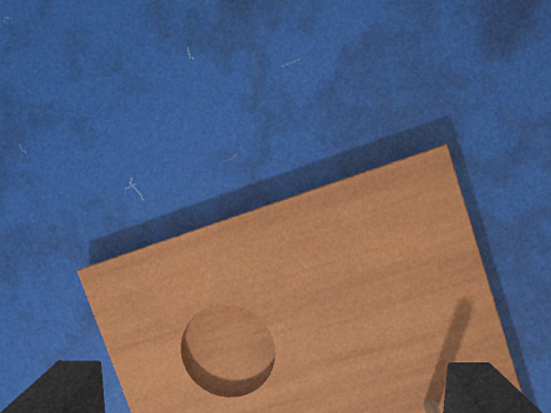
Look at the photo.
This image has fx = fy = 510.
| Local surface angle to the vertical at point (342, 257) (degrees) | 90 |
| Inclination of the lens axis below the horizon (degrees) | 81 |
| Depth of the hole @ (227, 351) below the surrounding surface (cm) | 0.5 |
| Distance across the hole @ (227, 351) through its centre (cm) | 3.7 |
